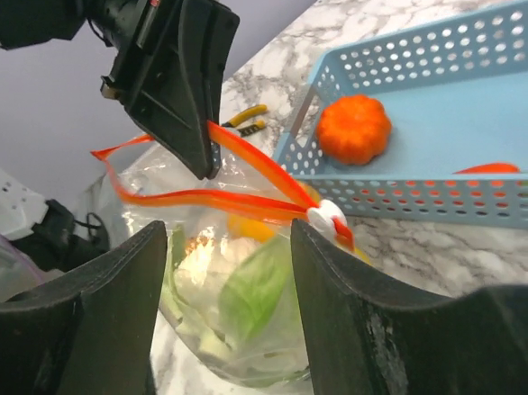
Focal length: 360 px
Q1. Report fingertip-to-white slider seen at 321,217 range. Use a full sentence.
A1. The gap from the gripper tips to the white slider seen at 321,217 is around 56 mm.

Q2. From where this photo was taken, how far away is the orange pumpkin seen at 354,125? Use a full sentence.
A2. Measured from the camera, the orange pumpkin seen at 354,125 is 390 mm away.

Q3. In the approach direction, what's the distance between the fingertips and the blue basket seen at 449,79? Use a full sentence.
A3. The gripper's remaining advance to be level with the blue basket is 276 mm.

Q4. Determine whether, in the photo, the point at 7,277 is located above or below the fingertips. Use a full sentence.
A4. The point at 7,277 appears below the fingertips in the photo.

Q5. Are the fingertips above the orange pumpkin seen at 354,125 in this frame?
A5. No.

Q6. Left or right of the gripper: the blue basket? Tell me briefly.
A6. Measured against the claw, the blue basket lies right.

